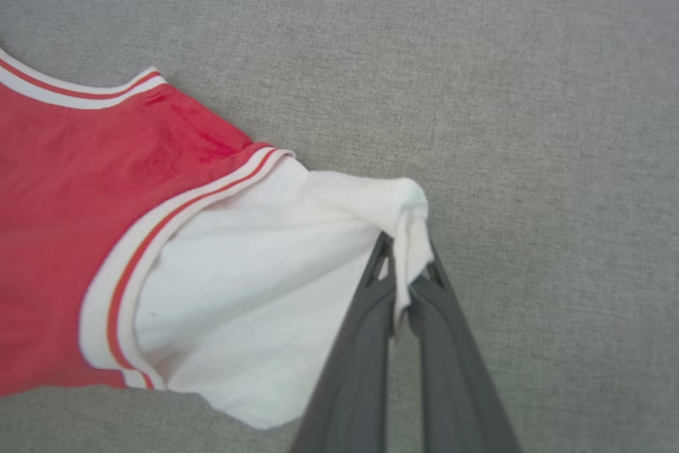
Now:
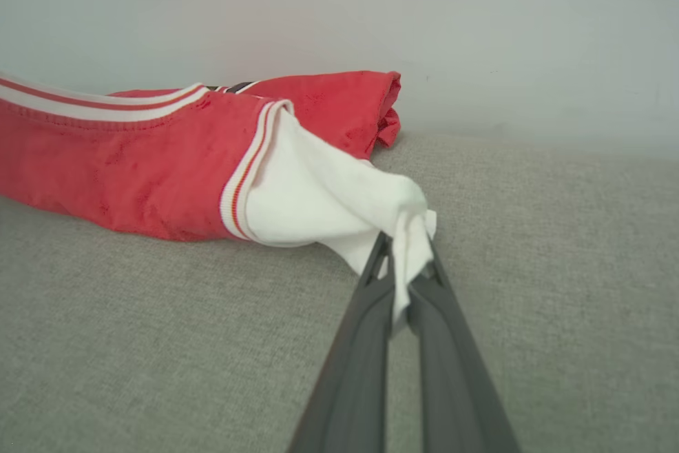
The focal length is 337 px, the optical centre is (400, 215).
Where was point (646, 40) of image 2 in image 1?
out of view
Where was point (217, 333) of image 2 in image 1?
out of view
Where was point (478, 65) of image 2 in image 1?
out of view
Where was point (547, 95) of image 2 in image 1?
out of view
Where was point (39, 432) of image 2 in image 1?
[126, 64]
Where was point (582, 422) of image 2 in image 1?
[508, 34]
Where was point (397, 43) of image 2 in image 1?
out of view
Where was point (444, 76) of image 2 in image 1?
out of view
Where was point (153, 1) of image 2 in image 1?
out of view
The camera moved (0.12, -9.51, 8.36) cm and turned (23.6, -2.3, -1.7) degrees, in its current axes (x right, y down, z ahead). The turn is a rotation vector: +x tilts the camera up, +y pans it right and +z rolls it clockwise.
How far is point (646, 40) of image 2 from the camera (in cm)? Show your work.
Same point in image 1: out of view, so can't triangulate
Estimated depth ≈ 29.4 cm
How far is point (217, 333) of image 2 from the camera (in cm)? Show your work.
Same point in image 1: out of view, so can't triangulate
Estimated depth ≈ 15.0 cm
